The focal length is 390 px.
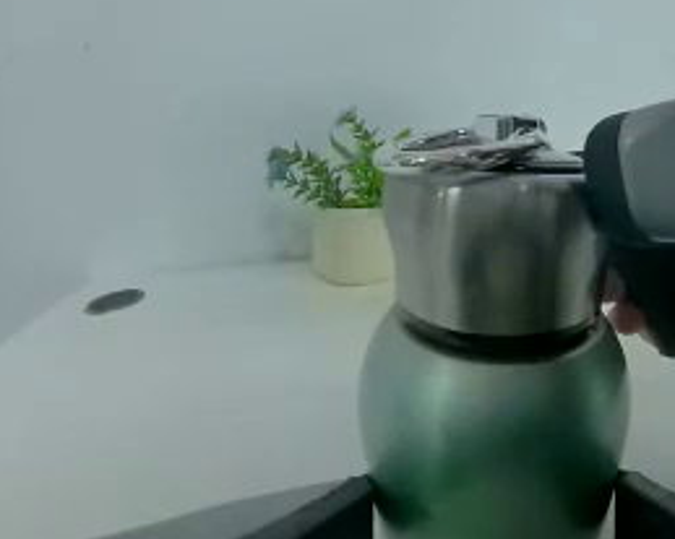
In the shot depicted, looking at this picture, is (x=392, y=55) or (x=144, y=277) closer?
(x=392, y=55)

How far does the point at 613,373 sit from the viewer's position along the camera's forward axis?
0.211ft

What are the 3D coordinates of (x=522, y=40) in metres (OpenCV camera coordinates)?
(0.211, -0.299, 0.422)

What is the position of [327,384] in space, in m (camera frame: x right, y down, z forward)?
(-0.009, 0.074, 0.257)

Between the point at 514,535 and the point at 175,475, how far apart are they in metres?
0.179

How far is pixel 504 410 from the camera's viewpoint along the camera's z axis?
67 mm

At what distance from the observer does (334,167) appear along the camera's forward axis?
0.426 metres

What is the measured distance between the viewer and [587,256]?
0.058 m

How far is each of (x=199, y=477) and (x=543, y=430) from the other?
18.2 cm

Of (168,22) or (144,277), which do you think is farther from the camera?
(144,277)

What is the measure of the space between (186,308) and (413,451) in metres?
0.371

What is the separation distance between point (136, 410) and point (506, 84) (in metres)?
0.501

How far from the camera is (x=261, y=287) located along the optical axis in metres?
0.442

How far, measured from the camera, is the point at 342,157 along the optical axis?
0.426 metres

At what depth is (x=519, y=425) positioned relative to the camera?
68 mm

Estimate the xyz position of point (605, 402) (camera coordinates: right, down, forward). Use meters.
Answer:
(0.051, 0.027, 0.063)

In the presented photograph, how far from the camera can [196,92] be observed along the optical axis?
1.525ft

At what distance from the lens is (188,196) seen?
50.0 centimetres

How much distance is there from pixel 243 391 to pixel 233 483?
0.079 meters

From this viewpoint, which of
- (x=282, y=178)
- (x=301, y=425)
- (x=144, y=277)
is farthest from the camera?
(x=144, y=277)

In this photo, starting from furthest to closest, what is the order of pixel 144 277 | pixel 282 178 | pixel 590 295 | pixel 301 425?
1. pixel 144 277
2. pixel 282 178
3. pixel 301 425
4. pixel 590 295

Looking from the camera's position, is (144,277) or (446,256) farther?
(144,277)

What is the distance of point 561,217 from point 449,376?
0.035m
